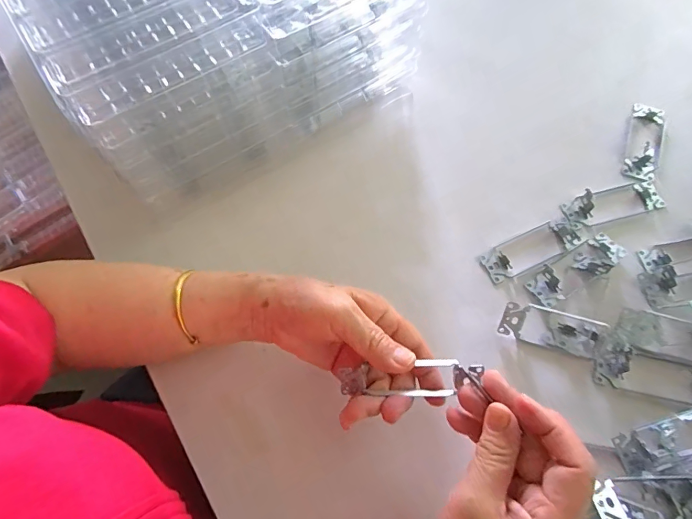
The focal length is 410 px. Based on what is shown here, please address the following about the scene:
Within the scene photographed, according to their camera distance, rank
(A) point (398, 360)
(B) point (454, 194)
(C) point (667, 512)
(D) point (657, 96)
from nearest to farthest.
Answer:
(A) point (398, 360), (C) point (667, 512), (B) point (454, 194), (D) point (657, 96)

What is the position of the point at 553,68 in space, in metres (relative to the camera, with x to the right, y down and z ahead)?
(0.274, -0.252, 0.536)

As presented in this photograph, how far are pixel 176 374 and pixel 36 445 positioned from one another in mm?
153

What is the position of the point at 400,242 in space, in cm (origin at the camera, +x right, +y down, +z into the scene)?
(5.8, -1.8, 43.3)

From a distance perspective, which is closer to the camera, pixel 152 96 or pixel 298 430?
pixel 152 96

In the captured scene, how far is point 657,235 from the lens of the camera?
417 millimetres

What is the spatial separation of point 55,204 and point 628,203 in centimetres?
87.4

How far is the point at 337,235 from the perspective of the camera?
1.438 ft

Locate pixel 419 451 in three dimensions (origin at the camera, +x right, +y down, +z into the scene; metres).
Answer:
(0.067, 0.176, 0.372)

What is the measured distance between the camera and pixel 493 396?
0.27 metres

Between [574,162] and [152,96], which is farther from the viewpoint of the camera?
[574,162]

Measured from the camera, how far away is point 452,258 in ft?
1.38

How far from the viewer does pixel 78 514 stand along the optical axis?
21.6 centimetres

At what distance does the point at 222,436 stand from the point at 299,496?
0.302ft

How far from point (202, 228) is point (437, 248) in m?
0.25

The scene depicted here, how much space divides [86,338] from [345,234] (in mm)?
258

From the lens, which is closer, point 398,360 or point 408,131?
point 398,360

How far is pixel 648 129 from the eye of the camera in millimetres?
473

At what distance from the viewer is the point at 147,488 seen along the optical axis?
252mm

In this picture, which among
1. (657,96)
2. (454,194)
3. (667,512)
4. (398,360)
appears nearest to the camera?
(398,360)

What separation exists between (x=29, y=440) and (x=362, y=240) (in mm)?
311

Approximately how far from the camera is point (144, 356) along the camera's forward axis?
360 millimetres

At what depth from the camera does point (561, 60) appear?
541 millimetres
